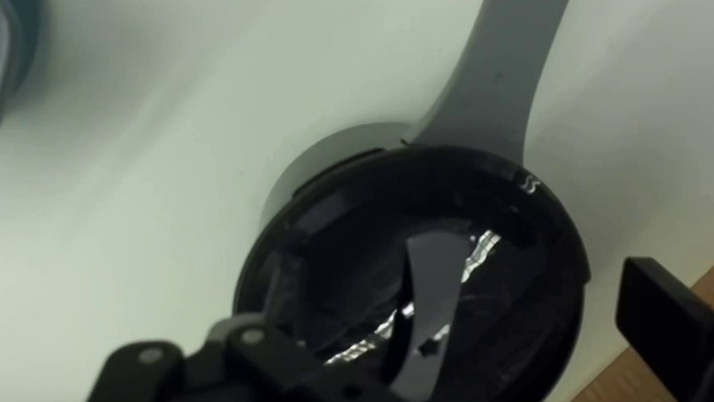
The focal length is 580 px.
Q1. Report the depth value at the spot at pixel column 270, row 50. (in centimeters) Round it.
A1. Roughly 24 cm.

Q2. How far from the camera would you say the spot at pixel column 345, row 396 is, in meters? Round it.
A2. Roughly 0.09 m.

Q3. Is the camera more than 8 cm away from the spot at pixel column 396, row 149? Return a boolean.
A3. True

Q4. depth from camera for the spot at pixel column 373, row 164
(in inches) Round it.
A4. Roughly 7 in.

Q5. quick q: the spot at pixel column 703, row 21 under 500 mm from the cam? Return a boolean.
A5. True

